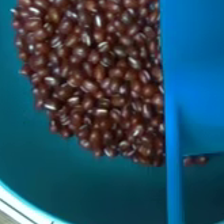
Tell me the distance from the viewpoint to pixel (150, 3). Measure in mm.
Maybe 209 mm.
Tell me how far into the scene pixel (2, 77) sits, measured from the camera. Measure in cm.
The camera is 21.9 cm from pixel (2, 77).
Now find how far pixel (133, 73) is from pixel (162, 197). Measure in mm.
About 60 mm apart.
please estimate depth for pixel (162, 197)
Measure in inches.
The depth is 7.8 in.
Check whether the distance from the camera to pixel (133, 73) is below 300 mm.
yes
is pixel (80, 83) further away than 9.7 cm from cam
yes
